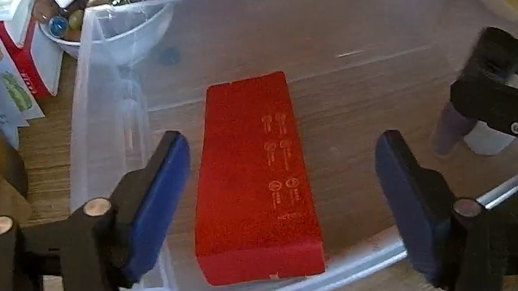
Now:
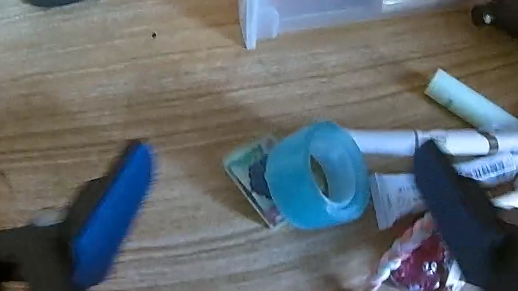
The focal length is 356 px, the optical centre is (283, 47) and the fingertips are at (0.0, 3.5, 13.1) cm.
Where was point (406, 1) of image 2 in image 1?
[345, 269]
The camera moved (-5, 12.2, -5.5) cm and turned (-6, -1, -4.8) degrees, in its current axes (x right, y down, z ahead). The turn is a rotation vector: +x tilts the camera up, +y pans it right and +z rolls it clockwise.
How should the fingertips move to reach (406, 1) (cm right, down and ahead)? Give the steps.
Match in image 1: (345, 269)
Lens distortion: too large to triangulate
Depth ≈ 20.3 cm
Right of the camera ≈ 7.4 cm
Down from the camera ≈ -2.7 cm
From the fingertips = (right, down, depth) − fingertips = (7.4, -2.7, 20.3) − (0.0, 3.5, 13.1) = (7.4, -6.2, 7.2) cm
Between the fingers? no
